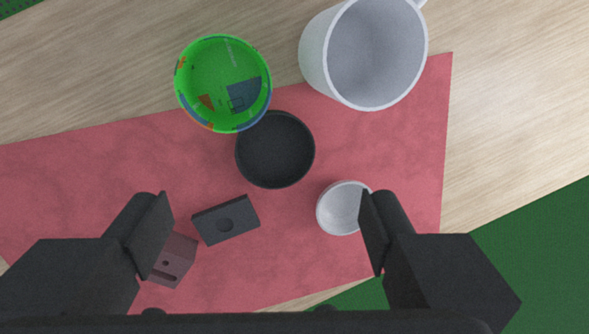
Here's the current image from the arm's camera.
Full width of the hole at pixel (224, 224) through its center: 2.3 cm
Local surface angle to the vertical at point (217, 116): 6 deg
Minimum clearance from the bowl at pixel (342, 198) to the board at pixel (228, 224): 7.4 cm
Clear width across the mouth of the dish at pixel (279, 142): 8.9 cm
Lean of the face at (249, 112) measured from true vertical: 5 deg
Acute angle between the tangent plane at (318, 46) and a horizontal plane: 90 deg
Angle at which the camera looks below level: 64 deg
